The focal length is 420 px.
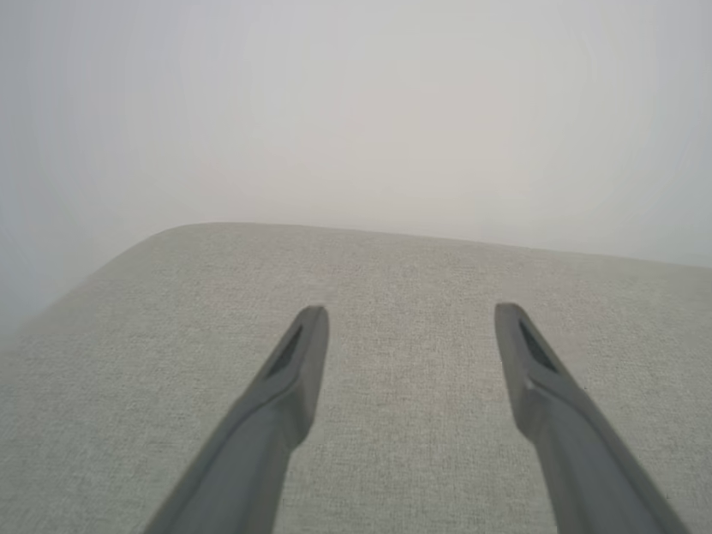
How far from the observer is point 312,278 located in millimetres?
424

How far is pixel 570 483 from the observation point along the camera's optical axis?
62 mm

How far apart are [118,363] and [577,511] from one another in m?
0.343

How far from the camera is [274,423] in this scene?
0.076m

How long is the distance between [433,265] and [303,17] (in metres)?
0.388

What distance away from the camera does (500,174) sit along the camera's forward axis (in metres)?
0.637

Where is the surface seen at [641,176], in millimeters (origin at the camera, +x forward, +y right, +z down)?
(607, 454, -145)

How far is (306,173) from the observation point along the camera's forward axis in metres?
0.681

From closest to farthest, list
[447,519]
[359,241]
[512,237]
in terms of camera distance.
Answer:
[447,519] → [359,241] → [512,237]

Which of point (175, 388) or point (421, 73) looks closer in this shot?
point (175, 388)

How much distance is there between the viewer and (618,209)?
639 millimetres

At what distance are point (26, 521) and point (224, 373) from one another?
0.123 meters

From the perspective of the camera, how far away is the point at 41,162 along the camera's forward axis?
0.735m

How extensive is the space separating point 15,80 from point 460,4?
66.6cm

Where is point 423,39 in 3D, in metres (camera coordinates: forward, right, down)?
(0.555, 0.091, -0.315)

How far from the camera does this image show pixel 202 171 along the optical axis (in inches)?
27.78

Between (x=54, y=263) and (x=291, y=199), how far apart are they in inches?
18.71

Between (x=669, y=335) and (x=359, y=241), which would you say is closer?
(x=669, y=335)

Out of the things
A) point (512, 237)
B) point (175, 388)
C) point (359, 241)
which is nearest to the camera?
point (175, 388)

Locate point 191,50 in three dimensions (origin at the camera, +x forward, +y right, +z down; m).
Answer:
(0.610, -0.232, -0.308)

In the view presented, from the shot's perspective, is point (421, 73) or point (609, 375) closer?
point (609, 375)

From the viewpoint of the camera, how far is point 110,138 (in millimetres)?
699

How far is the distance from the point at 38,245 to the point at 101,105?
315mm
